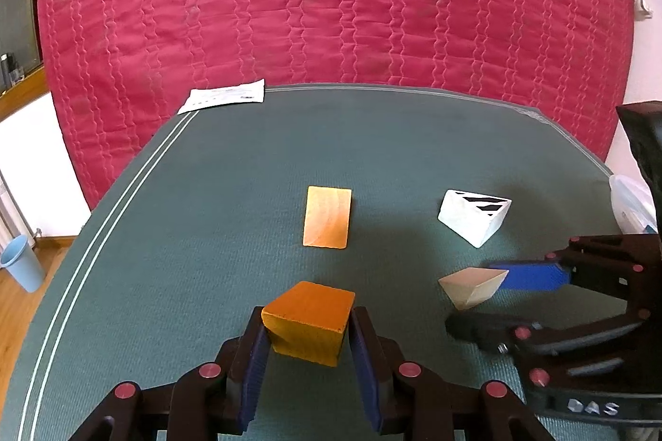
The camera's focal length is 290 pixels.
Q: Estimate the true distance between the orange wooden block @ (328,205) and the white paper slip @ (201,98).
Options: 40.0 cm | 61.4 cm
A: 40.0 cm
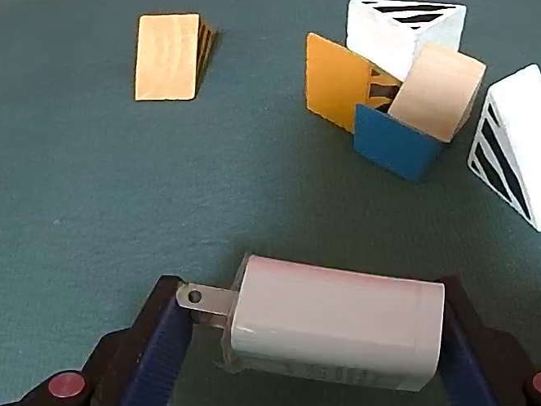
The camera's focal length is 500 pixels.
Q: Estimate the true distance between the wooden block @ (175,46) and the white plug-in charger @ (289,319).
Options: 16.6 cm | 23.9 cm | 49.8 cm | 34.5 cm
A: 16.6 cm
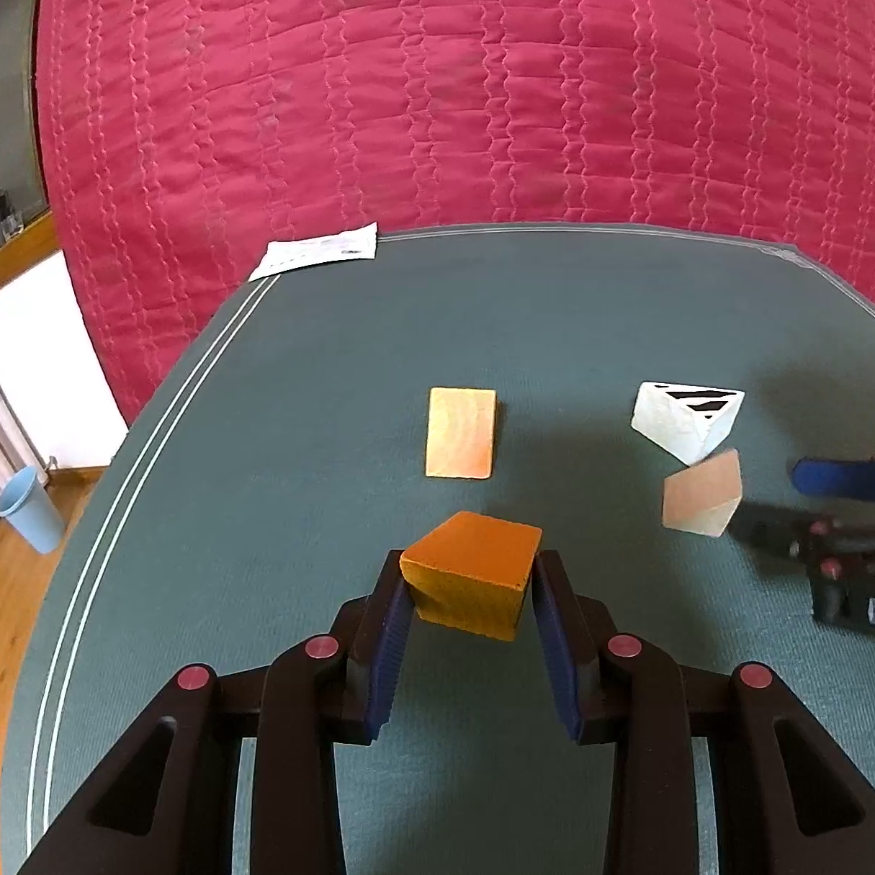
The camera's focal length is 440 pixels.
Q: Estimate the true distance between the white paper slip @ (352,244) and the orange wooden block @ (460,419).
Options: 72.5 cm | 36.9 cm
A: 36.9 cm
